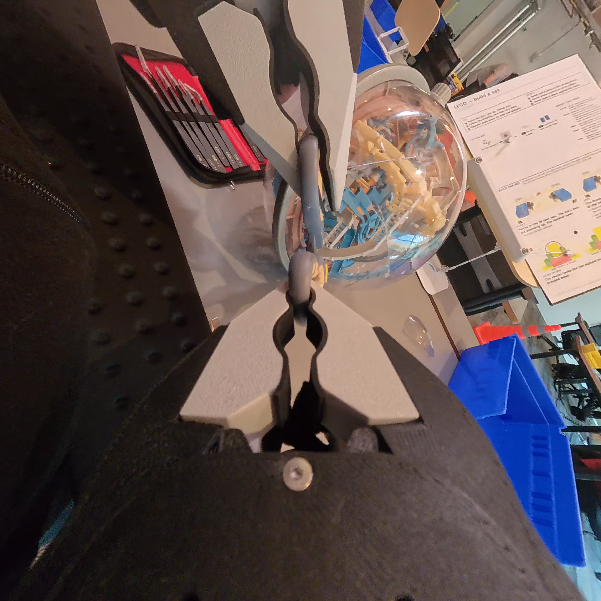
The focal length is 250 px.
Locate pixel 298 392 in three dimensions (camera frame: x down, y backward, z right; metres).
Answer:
(0.096, -0.263, -0.002)

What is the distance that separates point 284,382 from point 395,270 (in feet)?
0.555

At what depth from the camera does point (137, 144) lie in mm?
223

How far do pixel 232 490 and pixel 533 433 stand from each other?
718mm

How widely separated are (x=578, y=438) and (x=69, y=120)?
660.7 cm

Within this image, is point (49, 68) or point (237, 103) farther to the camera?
point (49, 68)

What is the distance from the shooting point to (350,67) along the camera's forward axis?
12.2 centimetres

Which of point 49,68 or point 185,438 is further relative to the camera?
point 49,68

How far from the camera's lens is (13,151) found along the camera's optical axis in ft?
0.311

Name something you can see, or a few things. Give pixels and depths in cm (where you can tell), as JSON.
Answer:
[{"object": "blue plastic bin", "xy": [520, 406], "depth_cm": 54.5}, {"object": "printed instruction sheet", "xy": [536, 156], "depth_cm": 48.6}, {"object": "pale tabletop", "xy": [383, 312], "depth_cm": 42.2}, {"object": "clear plastic maze sphere", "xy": [406, 182]}, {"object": "red-lined tweezer case", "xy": [195, 123], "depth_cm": 28.8}, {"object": "chain", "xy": [309, 201]}]

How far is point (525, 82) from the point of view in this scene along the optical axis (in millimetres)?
506

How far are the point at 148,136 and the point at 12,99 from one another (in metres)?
0.097

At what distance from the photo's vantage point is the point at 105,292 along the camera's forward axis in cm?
17.0

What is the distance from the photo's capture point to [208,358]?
80mm

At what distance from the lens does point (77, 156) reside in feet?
0.617

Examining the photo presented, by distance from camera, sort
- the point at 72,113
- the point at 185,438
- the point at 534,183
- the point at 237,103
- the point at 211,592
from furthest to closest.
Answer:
the point at 534,183, the point at 72,113, the point at 237,103, the point at 185,438, the point at 211,592

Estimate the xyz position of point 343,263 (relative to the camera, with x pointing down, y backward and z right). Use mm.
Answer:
(-28, -194, 33)

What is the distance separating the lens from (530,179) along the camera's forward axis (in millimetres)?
481
